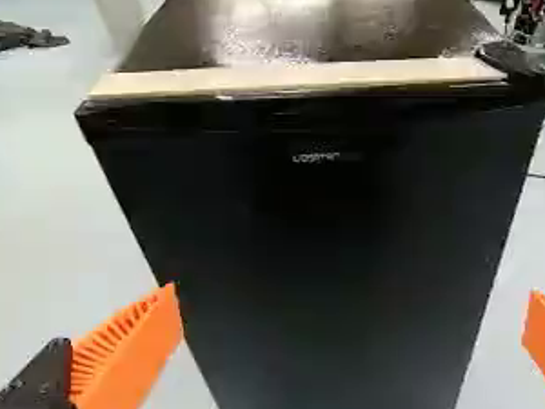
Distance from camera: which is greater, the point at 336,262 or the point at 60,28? point at 60,28
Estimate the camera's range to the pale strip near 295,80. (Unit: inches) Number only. 18.5
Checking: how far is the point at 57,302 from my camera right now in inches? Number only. 55.0
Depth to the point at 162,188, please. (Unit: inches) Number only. 20.1
